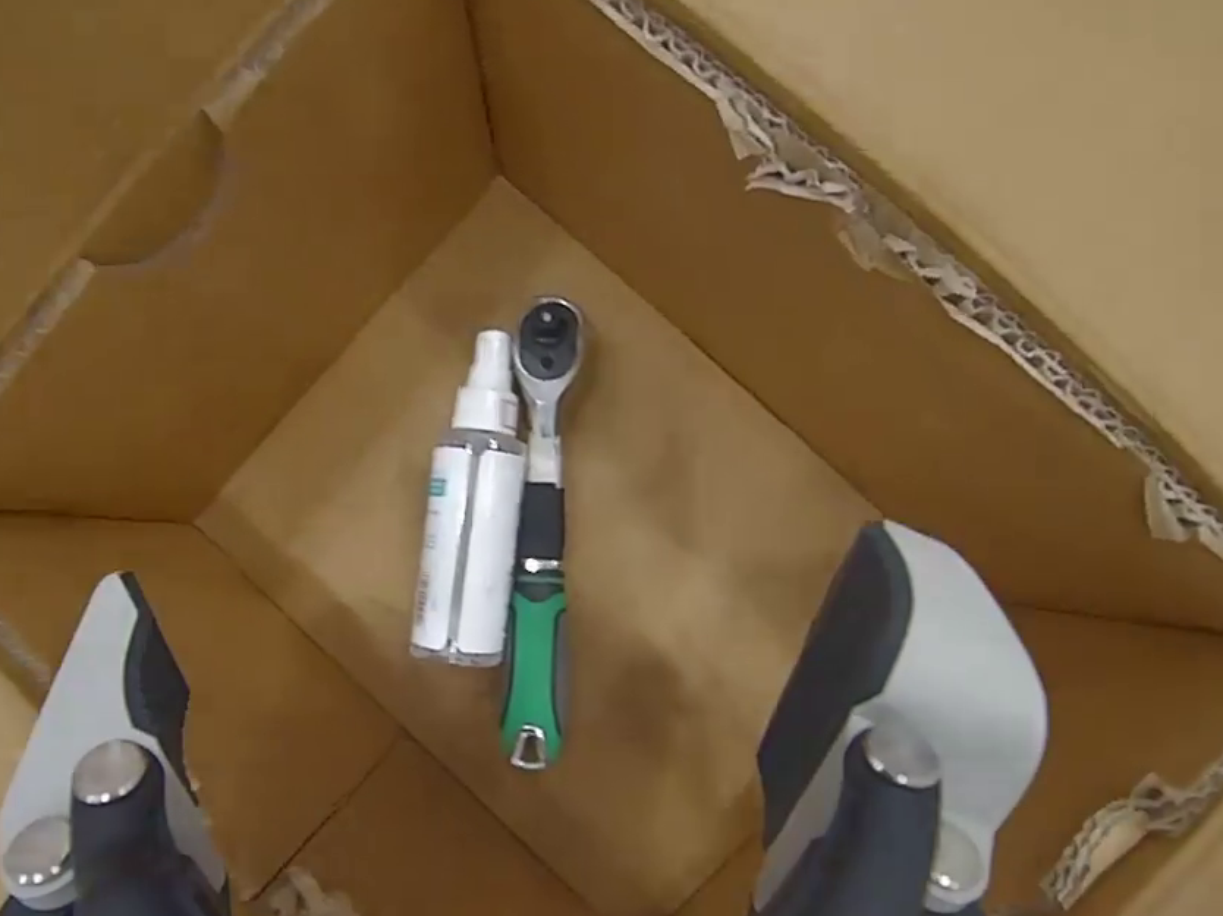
(1) How far is the box located at 989,139 to the spray bottle located at 474,500?
Solution: 200 mm.
(2) distance from camera to the spray bottle located at 474,500?
Solution: 286 mm.
(3) What's the overall length of the spray bottle located at 474,500?
Solution: 138 mm.
(4) I'm curious how wide the spray bottle located at 474,500 is.
Solution: 38 mm.
(5) please estimate depth for the box
Solution: 156 mm.
